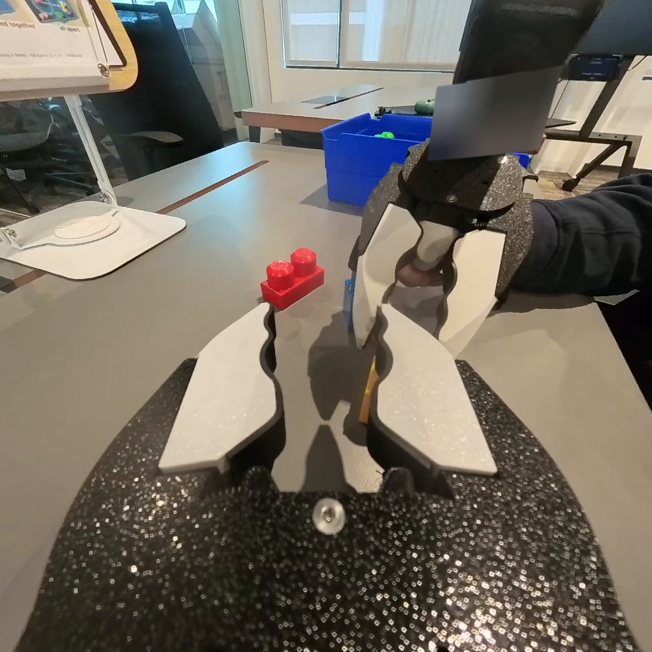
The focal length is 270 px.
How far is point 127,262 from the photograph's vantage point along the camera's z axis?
0.332 m

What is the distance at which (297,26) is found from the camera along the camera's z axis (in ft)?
10.439

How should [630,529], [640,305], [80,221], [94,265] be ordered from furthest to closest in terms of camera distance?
1. [80,221]
2. [94,265]
3. [640,305]
4. [630,529]

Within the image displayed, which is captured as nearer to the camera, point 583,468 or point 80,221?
point 583,468

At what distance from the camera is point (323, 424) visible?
0.191 metres

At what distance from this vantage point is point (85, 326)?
254 millimetres

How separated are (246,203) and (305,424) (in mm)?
416

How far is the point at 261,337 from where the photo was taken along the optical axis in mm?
102

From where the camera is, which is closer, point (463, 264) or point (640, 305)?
point (463, 264)

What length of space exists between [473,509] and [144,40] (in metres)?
1.499

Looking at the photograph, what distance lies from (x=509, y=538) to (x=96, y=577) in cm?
7.2

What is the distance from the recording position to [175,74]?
3.381 feet

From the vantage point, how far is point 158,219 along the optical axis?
1.346 ft

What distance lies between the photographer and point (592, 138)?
1.991 m

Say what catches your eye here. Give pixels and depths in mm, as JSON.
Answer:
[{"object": "red block", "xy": [292, 282], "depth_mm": 270}]

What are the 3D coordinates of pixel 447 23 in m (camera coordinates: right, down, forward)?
(1.236, -3.074, 2.778)

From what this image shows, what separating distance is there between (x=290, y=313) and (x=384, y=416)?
0.209m

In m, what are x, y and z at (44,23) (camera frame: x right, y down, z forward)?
(-0.294, -0.316, 0.286)
